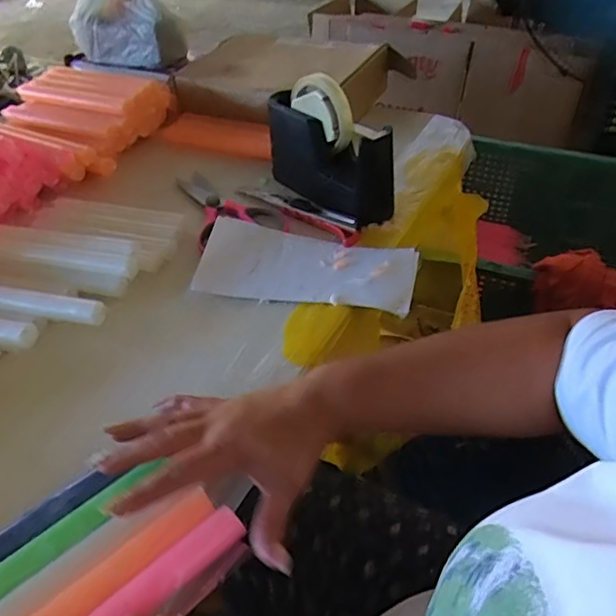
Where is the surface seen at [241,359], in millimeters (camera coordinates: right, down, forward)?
(-58, 45, 476)

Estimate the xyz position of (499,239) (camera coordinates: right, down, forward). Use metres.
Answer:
(0.380, -0.135, 1.076)

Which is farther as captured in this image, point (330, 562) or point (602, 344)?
point (330, 562)

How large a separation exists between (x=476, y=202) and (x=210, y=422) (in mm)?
499

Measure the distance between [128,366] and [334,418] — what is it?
221 millimetres

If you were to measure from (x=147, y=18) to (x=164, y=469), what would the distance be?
788 mm

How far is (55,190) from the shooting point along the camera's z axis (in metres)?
0.719

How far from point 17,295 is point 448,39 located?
1.540 metres

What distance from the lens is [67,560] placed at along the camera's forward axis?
33.5cm

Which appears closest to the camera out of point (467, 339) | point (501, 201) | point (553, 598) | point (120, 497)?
point (553, 598)

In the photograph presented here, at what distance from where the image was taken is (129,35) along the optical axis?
88.1 centimetres

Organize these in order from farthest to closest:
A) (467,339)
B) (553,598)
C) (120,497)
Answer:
(467,339), (120,497), (553,598)

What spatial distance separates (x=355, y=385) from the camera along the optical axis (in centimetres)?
38.6

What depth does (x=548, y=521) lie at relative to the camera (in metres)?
0.257

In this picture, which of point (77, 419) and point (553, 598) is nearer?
point (553, 598)

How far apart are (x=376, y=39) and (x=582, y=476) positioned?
1741 mm

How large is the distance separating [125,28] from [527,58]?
983mm

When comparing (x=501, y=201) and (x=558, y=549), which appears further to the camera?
(x=501, y=201)

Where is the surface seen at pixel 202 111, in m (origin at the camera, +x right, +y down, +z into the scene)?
(-0.162, -0.303, 0.837)

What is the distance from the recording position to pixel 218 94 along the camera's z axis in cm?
79.9

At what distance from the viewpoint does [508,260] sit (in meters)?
1.091

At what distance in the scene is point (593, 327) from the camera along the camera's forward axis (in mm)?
361

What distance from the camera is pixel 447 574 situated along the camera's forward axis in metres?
0.275
